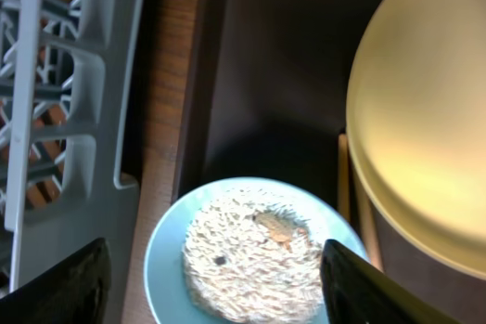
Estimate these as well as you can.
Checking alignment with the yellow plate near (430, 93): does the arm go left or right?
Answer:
right
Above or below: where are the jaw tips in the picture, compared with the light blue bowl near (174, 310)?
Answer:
above
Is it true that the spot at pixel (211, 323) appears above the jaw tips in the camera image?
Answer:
no
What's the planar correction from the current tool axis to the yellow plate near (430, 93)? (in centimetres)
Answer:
right 12.2 / up 3.3
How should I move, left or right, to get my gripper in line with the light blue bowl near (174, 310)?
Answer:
left
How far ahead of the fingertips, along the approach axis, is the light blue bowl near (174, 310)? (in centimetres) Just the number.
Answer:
5.5
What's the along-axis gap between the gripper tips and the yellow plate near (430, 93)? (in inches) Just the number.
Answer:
3.8
